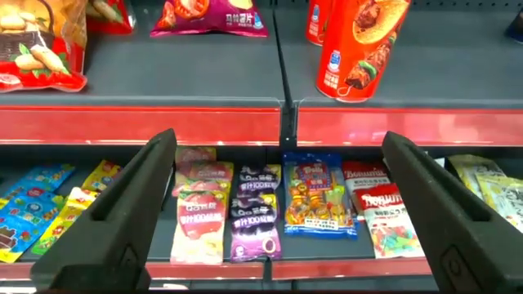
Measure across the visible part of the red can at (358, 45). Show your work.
True span ~ 6.1 cm
Opposite edges: (324, 36), (389, 54)
Span in pixels = sqrt((389 - 324)**2 + (54 - 36)**2) = 67 px
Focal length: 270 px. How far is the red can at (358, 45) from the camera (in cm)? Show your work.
Depth = focal length * true span / span in pixels = 270 * 6.1 / 67 = 24.6 cm
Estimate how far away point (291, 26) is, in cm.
41.0
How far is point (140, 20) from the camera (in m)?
0.406
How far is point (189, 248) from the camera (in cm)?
55.6
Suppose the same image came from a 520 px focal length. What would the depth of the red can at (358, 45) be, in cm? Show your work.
Depth = focal length * true span / span in pixels = 520 * 6.1 / 67 = 47.3 cm
